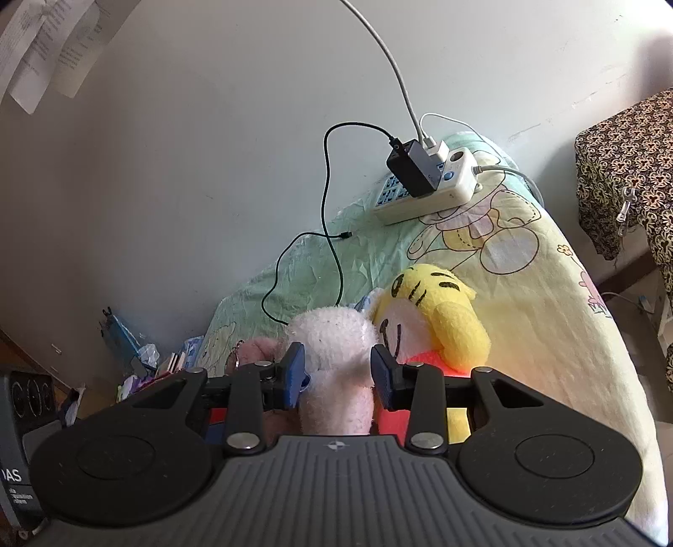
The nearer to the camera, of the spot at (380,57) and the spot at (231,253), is the spot at (380,57).
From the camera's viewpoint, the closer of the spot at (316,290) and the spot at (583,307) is the spot at (583,307).
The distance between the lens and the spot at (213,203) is 0.651 metres.
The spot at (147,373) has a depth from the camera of 0.880 metres.
